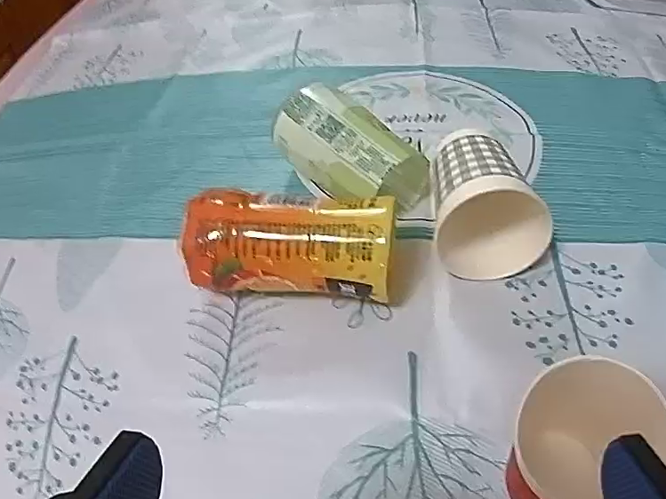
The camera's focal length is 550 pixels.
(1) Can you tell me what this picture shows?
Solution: It shows paper cups, an orange and yellow package and a pale green see-through cylindrical item on a table with a plant-patterned cloth.
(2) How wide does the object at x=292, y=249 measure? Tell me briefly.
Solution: Around 2 inches, I'd say.
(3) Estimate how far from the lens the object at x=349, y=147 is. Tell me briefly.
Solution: It's roughly 14 inches from the lens.
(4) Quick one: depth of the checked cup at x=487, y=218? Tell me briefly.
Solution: I'd estimate 13 inches.
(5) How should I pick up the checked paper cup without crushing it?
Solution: Grip it lightly around its sides, since thin paper can buckle if squeezed hard.
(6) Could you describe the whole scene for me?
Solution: A table is covered with a white cloth that has a teal band and printed plants. A checked cup, a shiny orange and yellow package and a pale green cylindrical item lie on their sides, while another cup with a red outside is at the lower right. The dark tips of a gripper poke in at the bottom corners.
